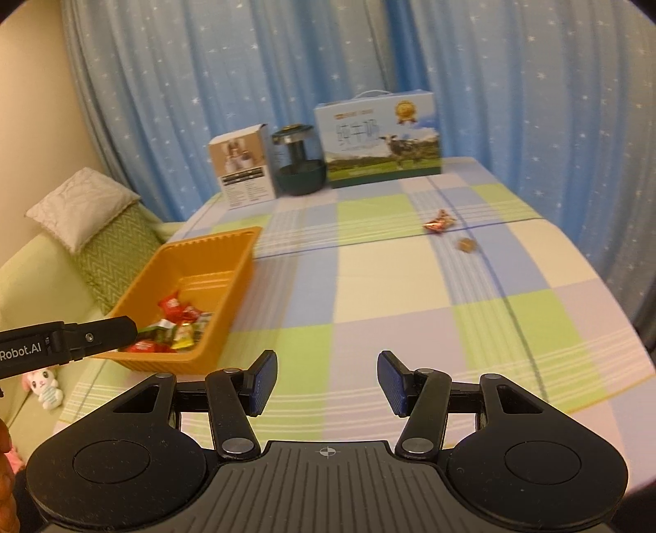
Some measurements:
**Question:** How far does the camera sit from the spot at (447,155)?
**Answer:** Its depth is about 80.3 cm.

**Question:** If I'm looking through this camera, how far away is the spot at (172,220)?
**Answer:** Roughly 145.8 cm.

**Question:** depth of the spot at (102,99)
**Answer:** It's about 101.6 cm away.

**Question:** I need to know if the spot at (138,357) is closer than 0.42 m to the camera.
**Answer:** yes

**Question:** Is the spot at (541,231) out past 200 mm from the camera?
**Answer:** yes

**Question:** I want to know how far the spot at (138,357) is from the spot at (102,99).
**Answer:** Just about 153.8 cm.

